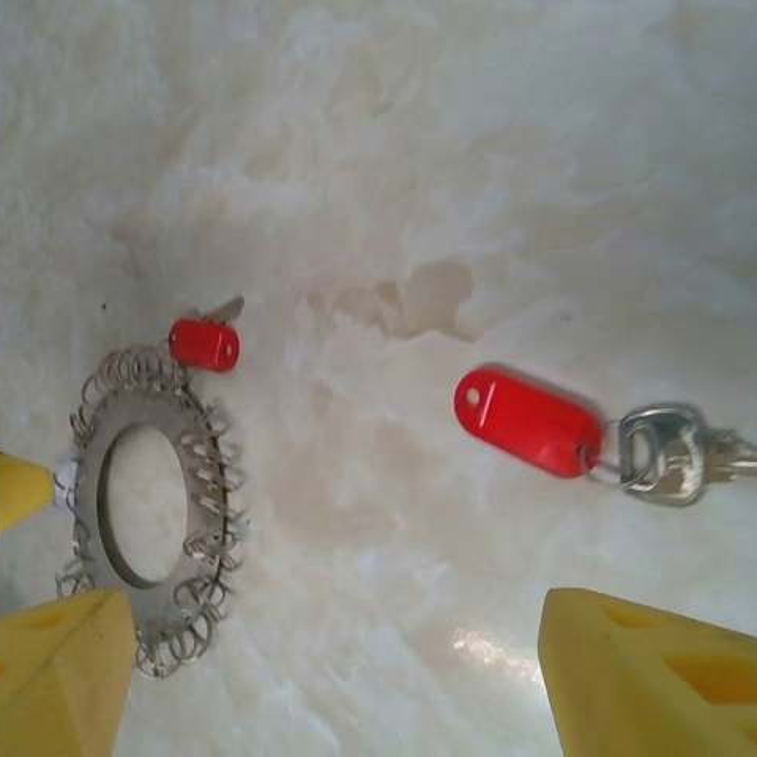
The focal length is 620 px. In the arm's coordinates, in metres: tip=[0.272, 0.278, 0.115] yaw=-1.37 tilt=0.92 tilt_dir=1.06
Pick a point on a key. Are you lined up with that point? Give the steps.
Key: at (674, 456)
Spot straight below the gripper: (606, 540)
Offset right in the picture ≈ 0.018 m
Offset up in the picture ≈ 0.023 m
Picture right, in the arm's axes = (cos(yaw), sin(yaw)) = (cos(-1.37), sin(-1.37)) = (0.199, -0.980)
Picture up, in the arm's axes = (-sin(yaw), cos(yaw)) = (0.980, 0.199)
Move = offset right × picture right + offset up × picture up = 0.018 × (0.199, -0.980) + 0.023 × (0.980, 0.199) = (0.026, -0.013) m
New position = tip + move = (0.272, 0.278) + (0.026, -0.013) = (0.298, 0.265) m
Distance to move = √(0.026² + (-0.013)²) = 0.029 m
Lined up (within 0.02 m)? 0.029 ≥ 0.02, so no
